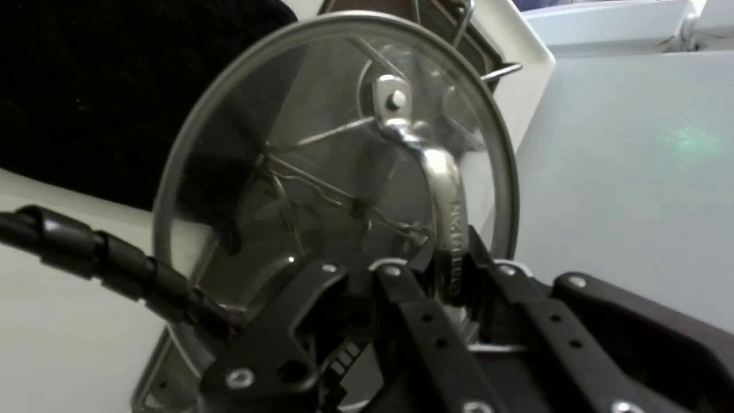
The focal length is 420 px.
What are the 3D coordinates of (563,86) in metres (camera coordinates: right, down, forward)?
(0.240, -0.151, 0.521)

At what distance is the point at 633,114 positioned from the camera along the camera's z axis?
45.9 centimetres

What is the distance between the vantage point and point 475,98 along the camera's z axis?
177 mm

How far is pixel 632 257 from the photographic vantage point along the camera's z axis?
0.40 m

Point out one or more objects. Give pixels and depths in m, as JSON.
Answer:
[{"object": "lid handle", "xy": [442, 166], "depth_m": 0.132}]

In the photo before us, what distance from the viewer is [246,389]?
0.265 ft

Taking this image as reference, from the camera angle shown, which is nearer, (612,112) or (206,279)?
(206,279)

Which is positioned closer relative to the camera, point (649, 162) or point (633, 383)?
point (633, 383)

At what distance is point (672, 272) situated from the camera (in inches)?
14.93

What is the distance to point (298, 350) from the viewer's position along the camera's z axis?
9.1 cm

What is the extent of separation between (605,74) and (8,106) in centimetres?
55.6

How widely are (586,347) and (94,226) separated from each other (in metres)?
0.29

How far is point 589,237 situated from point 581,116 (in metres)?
0.15

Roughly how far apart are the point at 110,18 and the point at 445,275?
0.25 m

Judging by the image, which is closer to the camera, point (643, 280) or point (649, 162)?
point (643, 280)

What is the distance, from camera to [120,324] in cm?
29.6

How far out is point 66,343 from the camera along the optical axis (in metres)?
0.28

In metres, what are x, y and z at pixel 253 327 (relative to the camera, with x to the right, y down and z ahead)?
(-0.027, 0.027, 0.097)
